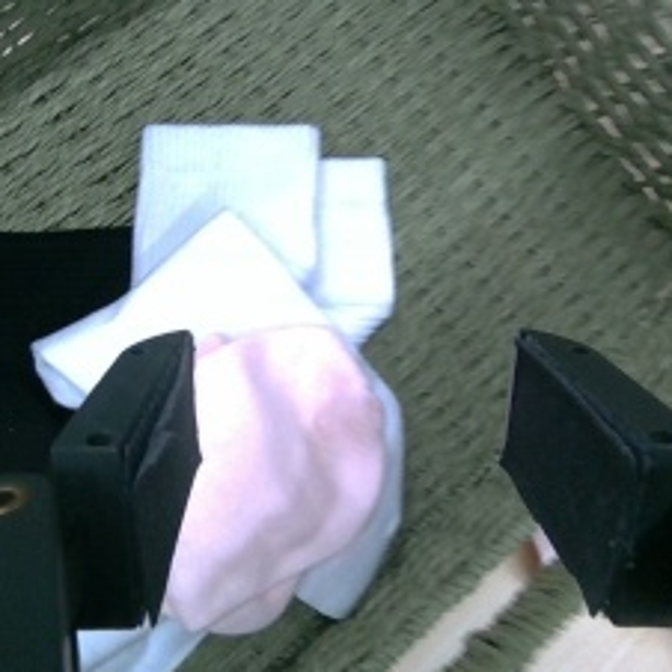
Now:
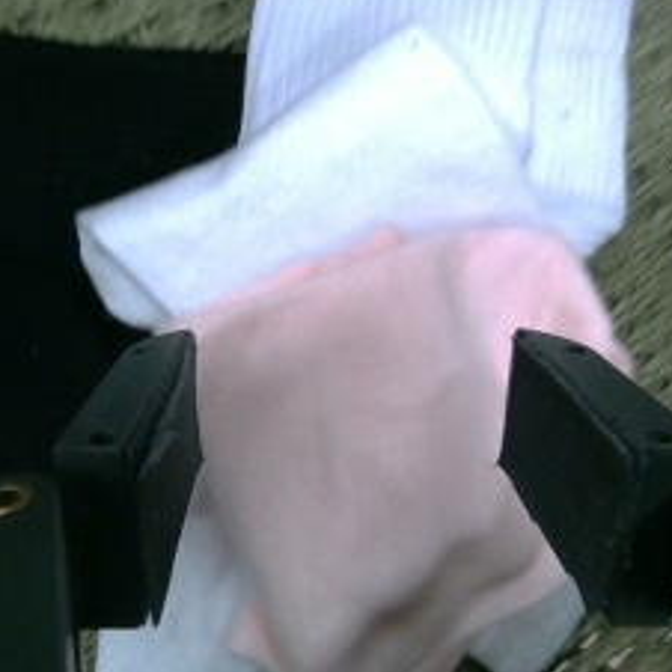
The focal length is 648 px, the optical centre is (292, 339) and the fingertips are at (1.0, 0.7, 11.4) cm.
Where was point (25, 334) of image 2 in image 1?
[3, 420]
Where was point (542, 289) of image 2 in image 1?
[319, 362]
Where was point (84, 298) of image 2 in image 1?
[40, 394]
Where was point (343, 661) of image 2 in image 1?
[201, 602]
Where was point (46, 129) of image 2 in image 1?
[10, 290]
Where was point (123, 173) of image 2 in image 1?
[60, 314]
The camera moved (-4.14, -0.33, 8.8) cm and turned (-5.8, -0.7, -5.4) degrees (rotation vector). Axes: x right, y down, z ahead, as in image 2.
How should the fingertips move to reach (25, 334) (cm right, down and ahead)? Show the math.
In image 1: (3, 420)
Lens distortion: small, but there's too little parallax to triangulate reliably
Depth: about 13.5 cm
Right of the camera = (x - centre x) * depth / focal length = (25 - 292) * 13.5 / 648 = -5.6 cm
Down from the camera = (y - centre y) * depth / focal length = (334 - 339) * 13.5 / 648 = -0.1 cm
Offset = (right, down, depth) - fingertips = (-5.6, -0.1, 13.5) - (1.0, 0.7, 11.4) = (-6.6, -0.8, 2.1) cm
Between the fingers? no
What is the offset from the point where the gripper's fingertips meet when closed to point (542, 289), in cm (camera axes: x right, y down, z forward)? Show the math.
In image 1: (319, 362)
Lens distortion: small
With the camera's turn undone = (319, 362) rotated by (5.8, 0.7, 5.4) degrees = (328, 299)
Parallax in x = 328 - 542 = -214 px
Pixels from centre = 328 - 292 = 36 px
Depth = (focal length * move right - pixels from centre * move ahead) / parallax = (648 * (-4.14) - 36 * 8.8) / (-214) = (-2682.72 - 316.8) / (-214) = -2999.52 / (-214) = 14.0 cm
Right of the camera = (x - centre x) * depth / focal length = (542 - 292) * 14.0 / 648 = 5.4 cm
Down from the camera = (y - centre y) * depth / focal length = (289 - 339) * 14.0 / 648 = -1.1 cm
Offset = (right, down, depth) - fingertips = (5.4, -1.1, 14.0) - (1.0, 0.7, 11.4) = (4.4, -1.8, 2.6) cm
Between the fingers? no
